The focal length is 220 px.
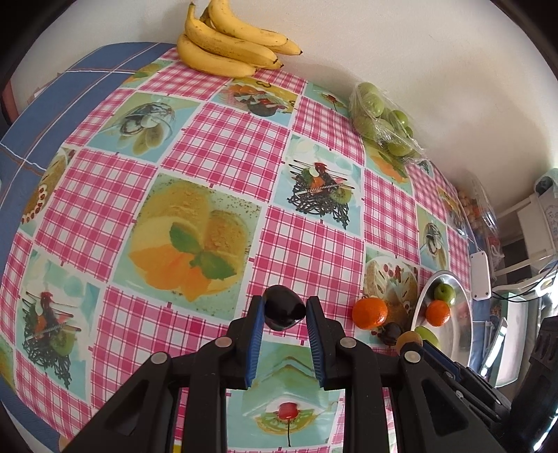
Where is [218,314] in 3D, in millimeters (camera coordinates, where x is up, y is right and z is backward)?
(-58, -55, -169)

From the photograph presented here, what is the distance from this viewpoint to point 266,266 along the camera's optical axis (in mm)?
199

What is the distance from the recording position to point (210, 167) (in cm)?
20.7

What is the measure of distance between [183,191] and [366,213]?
0.224 m

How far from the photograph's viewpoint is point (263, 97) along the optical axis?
27.4cm

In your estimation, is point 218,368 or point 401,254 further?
point 401,254

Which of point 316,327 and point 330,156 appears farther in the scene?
point 330,156

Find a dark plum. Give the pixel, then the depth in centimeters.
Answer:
[283,312], 11.6 centimeters

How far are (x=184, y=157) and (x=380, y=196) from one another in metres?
0.270

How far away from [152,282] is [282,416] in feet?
0.560

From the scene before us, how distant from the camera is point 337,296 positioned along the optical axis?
21.7 centimetres

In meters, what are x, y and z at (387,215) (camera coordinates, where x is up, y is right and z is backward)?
(0.045, 0.155, -0.288)

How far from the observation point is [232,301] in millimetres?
177

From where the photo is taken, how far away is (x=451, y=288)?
0.836 feet

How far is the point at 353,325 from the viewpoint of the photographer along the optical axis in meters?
0.214

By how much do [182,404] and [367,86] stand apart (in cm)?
51.4

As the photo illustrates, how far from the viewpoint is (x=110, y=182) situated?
0.160 m

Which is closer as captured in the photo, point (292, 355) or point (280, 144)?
point (292, 355)
